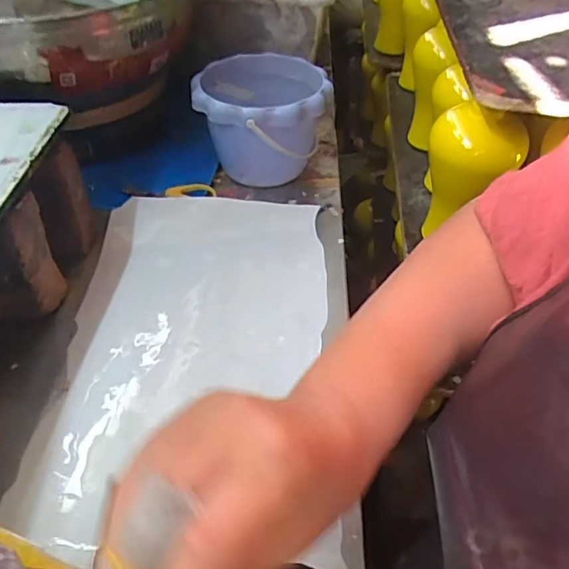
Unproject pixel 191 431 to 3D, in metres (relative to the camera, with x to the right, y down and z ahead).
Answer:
(-0.039, 0.062, 0.223)

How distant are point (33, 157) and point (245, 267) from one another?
214 mm

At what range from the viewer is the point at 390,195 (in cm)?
122.9

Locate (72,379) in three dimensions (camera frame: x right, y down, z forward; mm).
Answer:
(-177, 79, 441)

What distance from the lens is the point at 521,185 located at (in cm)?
32.3

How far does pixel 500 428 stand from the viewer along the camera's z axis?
248 millimetres

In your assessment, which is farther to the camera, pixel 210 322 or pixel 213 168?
pixel 213 168

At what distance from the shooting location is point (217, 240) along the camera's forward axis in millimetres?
560

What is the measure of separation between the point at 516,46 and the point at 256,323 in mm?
417

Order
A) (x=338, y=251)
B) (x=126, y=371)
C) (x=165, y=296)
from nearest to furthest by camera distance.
(x=126, y=371), (x=165, y=296), (x=338, y=251)

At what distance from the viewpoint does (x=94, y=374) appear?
446 mm

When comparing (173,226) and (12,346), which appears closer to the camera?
(12,346)

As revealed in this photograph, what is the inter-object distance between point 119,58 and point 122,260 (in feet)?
0.684

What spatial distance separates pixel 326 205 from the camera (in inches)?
24.32

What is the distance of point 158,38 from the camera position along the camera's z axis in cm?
56.0

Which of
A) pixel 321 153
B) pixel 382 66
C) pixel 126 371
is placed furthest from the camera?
pixel 382 66

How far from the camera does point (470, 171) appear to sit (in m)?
0.578

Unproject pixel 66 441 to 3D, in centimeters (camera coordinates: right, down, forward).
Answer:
(-16.4, 11.8, 40.0)

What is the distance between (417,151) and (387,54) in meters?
0.463

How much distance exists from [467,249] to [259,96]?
1.290 ft

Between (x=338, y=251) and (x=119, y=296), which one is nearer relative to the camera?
(x=119, y=296)

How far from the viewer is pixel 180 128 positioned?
0.693 metres

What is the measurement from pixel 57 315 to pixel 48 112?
189 mm
